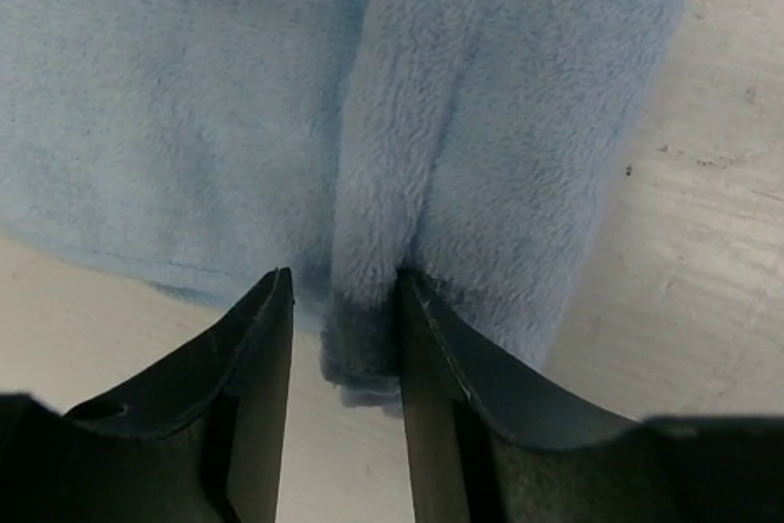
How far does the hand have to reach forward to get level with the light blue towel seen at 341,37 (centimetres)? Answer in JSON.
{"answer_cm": 3}

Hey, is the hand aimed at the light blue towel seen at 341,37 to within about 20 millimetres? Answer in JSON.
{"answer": false}

